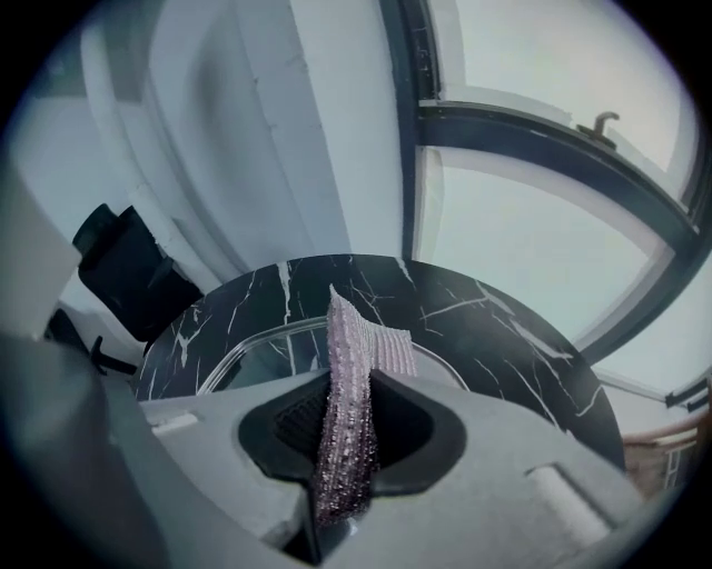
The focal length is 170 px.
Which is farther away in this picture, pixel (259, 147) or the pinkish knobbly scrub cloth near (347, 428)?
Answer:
pixel (259, 147)
